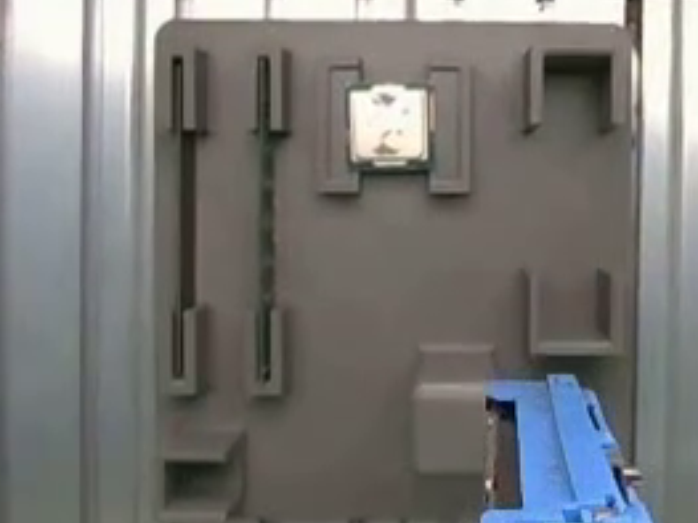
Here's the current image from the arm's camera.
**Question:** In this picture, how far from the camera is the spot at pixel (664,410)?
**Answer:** About 460 mm from the camera.

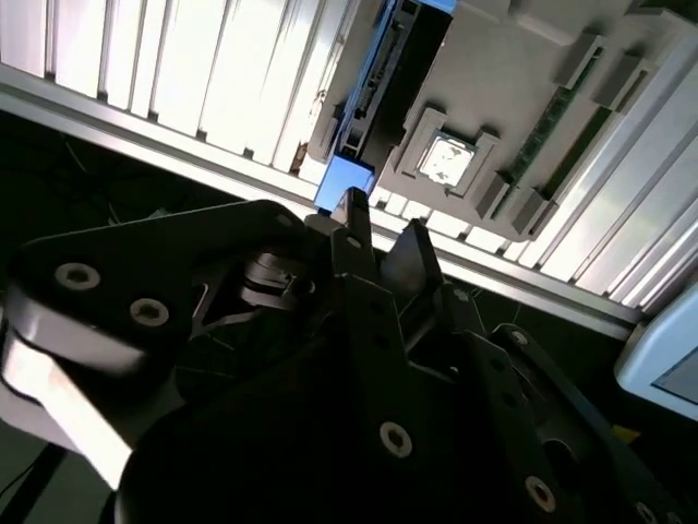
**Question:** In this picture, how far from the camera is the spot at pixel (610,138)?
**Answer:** About 338 mm from the camera.

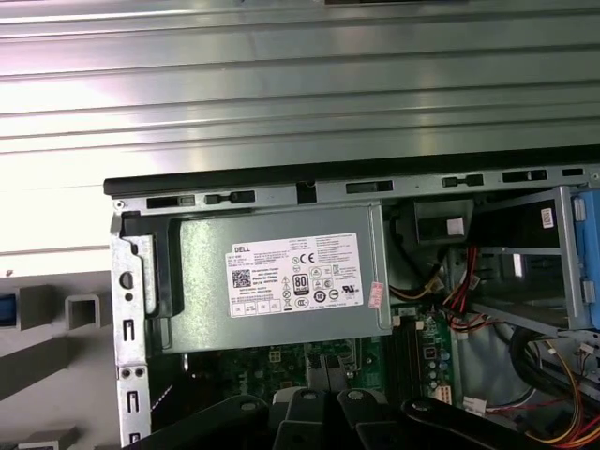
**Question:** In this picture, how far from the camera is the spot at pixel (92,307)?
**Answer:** About 346 mm from the camera.

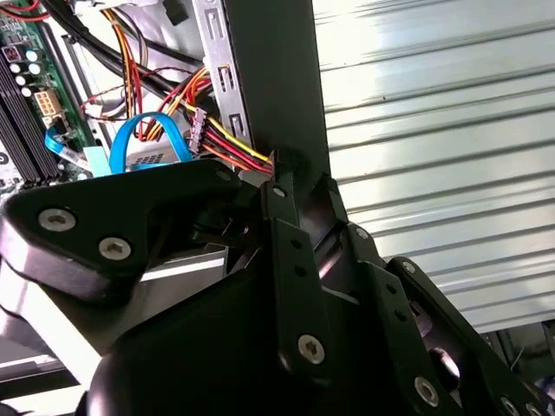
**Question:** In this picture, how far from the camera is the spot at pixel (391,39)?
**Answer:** About 311 mm from the camera.

